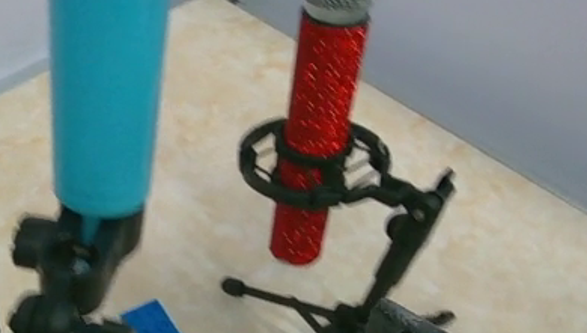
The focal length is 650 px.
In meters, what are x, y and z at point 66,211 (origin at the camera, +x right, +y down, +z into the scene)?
(-0.072, 0.014, 0.198)

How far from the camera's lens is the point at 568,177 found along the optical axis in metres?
0.795

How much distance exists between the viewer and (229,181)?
648mm

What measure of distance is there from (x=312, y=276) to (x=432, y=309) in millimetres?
108

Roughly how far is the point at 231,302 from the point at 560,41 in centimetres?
44.0

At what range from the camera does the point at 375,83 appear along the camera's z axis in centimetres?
88.9

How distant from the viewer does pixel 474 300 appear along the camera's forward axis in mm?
609

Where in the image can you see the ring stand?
[261, 166]

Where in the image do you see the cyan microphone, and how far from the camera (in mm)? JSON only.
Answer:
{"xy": [113, 36], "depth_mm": 170}

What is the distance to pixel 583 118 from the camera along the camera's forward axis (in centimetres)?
75.6

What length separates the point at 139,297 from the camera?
20.82 inches

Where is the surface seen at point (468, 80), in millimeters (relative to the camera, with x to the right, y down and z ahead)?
(197, -96, 813)

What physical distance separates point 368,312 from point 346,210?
19.7cm

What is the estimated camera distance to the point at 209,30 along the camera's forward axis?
82.6 cm

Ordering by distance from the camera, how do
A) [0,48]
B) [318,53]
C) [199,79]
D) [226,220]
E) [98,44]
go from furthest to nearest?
1. [199,79]
2. [0,48]
3. [226,220]
4. [318,53]
5. [98,44]

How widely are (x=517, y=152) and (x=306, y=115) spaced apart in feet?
1.581

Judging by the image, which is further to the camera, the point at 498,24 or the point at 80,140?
the point at 498,24

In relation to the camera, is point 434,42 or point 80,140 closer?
point 80,140

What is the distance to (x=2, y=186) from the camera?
579mm
